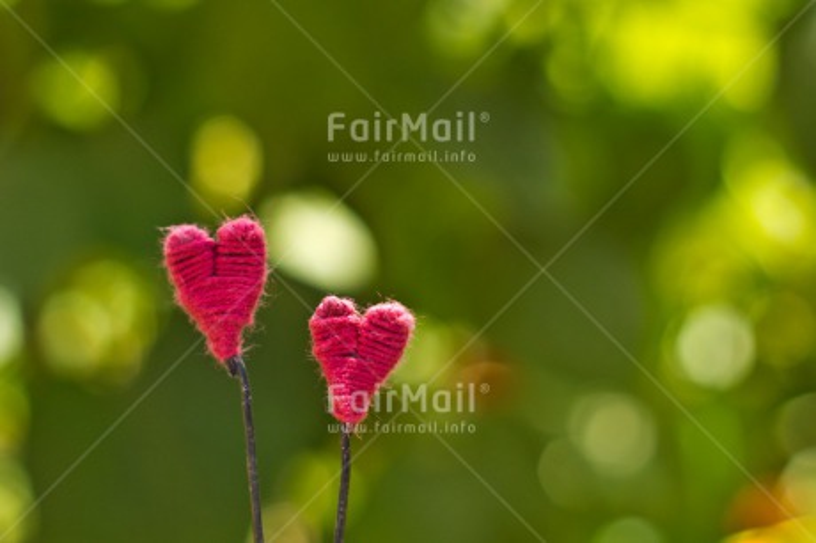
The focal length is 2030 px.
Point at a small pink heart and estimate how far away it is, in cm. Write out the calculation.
Location: (219, 279)
Opposite edges: (219, 229), (226, 359)
Span in pixels = √((226 - 219)² + (359 - 229)²) = 130 px
True span ≈ 1.8 cm
Distance from the camera = focal length × true span / span in pixels = 2030 × 1.8 / 130 = 28.1 cm
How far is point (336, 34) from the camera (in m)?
0.39
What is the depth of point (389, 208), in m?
0.40
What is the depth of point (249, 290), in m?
0.28
